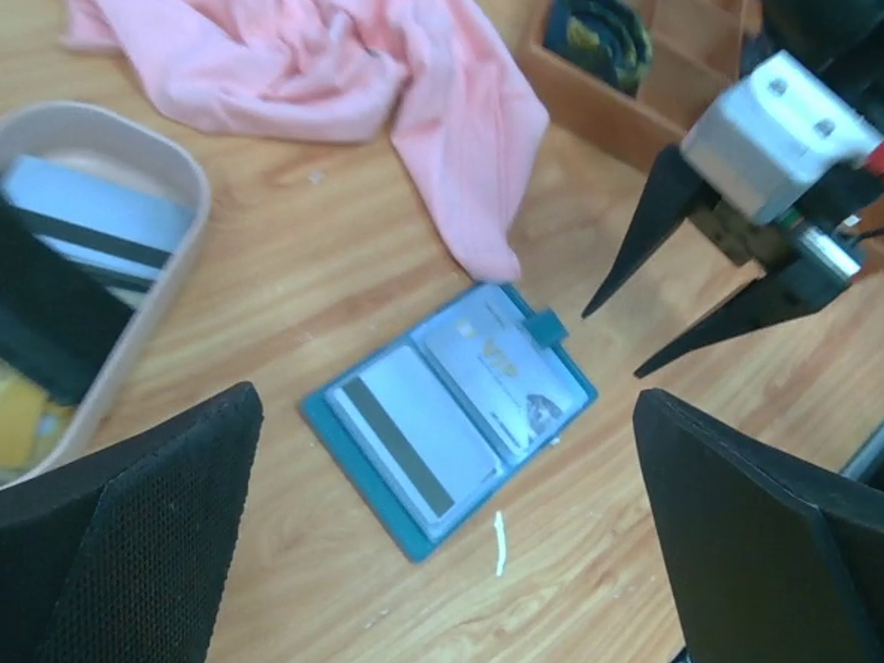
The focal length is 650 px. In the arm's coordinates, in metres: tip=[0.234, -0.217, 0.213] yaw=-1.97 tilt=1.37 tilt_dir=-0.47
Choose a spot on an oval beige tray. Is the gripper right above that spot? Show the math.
Oval beige tray: at (72, 133)
Where the gripper would land: (306, 537)
Error right in the image ~ -0.148 m
Error up in the image ~ 0.179 m
Image right, in the arm's axes = (cos(yaw), sin(yaw)) = (cos(-1.97), sin(-1.97)) = (-0.389, -0.921)
Image up, in the arm's axes = (-sin(yaw), cos(yaw)) = (0.921, -0.389)
Move = error right * image right + error up * image up = -0.148 * (-0.389, -0.921) + 0.179 * (0.921, -0.389) = (0.222, 0.067) m
Goal = tip + move = (0.234, -0.217) + (0.222, 0.067) = (0.456, -0.150) m
Length of the move = sqrt(0.222**2 + 0.067**2) = 0.232 m
Lined up (within 0.02 m)? 0.232 >= 0.02, so no
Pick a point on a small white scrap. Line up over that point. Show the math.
Small white scrap: at (498, 520)
Where the gripper would land: (306, 537)
Error right in the image ~ 0.104 m
Error up in the image ~ 0.018 m
Image right, in the arm's axes = (cos(yaw), sin(yaw)) = (cos(-1.97), sin(-1.97)) = (-0.389, -0.921)
Image up, in the arm's axes = (-sin(yaw), cos(yaw)) = (0.921, -0.389)
Move = error right * image right + error up * image up = 0.104 * (-0.389, -0.921) + 0.018 * (0.921, -0.389) = (-0.024, -0.103) m
Goal = tip + move = (0.234, -0.217) + (-0.024, -0.103) = (0.210, -0.320) m
Length of the move = sqrt((-0.024)**2 + (-0.103)**2) = 0.106 m
Lined up already (within 0.02 m)? 0.106 >= 0.02, so no
